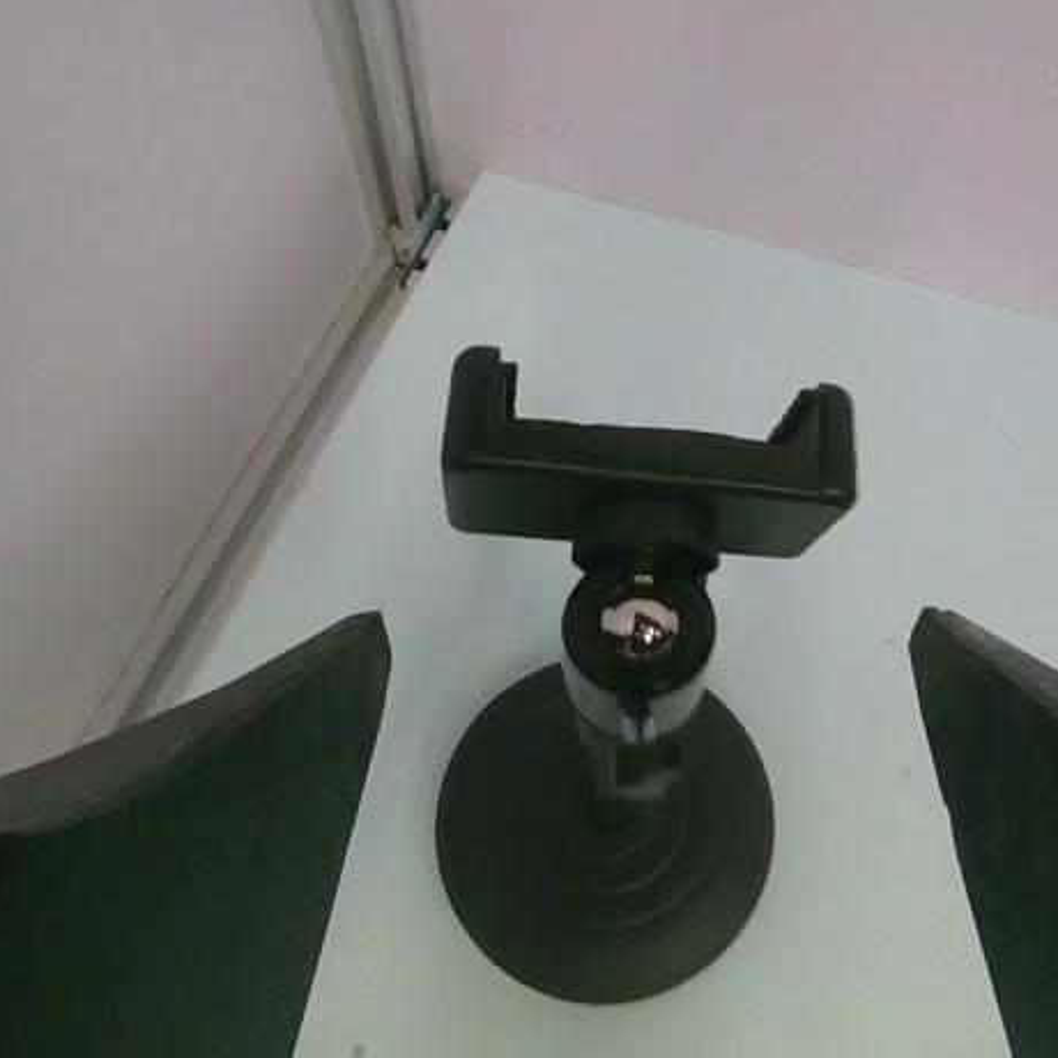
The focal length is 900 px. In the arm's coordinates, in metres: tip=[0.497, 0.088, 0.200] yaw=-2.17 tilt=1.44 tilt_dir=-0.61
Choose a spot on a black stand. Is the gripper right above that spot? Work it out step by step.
Black stand: at (589, 829)
Where the gripper would land: (649, 625)
Offset right in the picture ≈ -0.009 m
Offset up in the picture ≈ 0.001 m
Picture right, in the arm's axes = (cos(yaw), sin(yaw)) = (cos(-2.17), sin(-2.17)) = (-0.564, -0.826)
Picture up, in the arm's axes = (-sin(yaw), cos(yaw)) = (0.826, -0.564)
Move = offset right × picture right + offset up × picture up = -0.009 × (-0.564, -0.826) + 0.001 × (0.826, -0.564) = (0.006, 0.007) m
New position = tip + move = (0.497, 0.088) + (0.006, 0.007) = (0.503, 0.095) m
Distance to move = √(0.006² + 0.007²) = 0.009 m
Lined up (within 0.02 m)? 0.009 < 0.02, so yes
